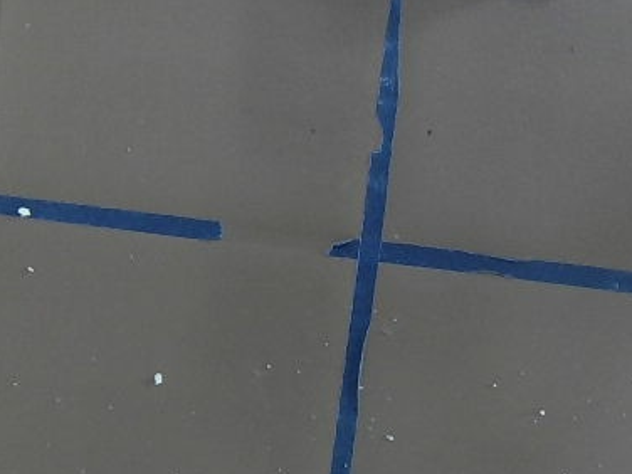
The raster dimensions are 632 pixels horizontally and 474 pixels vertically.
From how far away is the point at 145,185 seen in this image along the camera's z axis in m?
0.384

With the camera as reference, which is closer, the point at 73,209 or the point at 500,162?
the point at 500,162

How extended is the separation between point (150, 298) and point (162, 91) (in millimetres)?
99

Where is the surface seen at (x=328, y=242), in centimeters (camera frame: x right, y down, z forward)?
(0.6, 0.3, 36.3)

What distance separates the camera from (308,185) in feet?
1.200

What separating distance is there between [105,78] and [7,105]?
0.052m

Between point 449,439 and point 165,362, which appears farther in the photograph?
point 165,362

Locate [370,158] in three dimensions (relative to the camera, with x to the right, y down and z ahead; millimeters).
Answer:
(25, -36, 359)

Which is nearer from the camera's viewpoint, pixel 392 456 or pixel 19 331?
pixel 392 456

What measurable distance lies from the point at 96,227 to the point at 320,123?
0.120m

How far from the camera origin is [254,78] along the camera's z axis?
37.2cm

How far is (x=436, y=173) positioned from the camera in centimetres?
35.2

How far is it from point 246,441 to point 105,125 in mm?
166

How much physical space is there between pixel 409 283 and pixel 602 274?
87mm

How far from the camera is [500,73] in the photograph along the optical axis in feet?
1.136

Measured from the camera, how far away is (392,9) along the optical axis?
35.8 cm

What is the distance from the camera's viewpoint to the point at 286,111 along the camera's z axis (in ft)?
1.209

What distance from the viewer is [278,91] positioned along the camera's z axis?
0.370 meters

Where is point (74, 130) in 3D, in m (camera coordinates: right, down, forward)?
(-0.116, -0.052, 0.392)

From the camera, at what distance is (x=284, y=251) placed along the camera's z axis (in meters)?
0.368
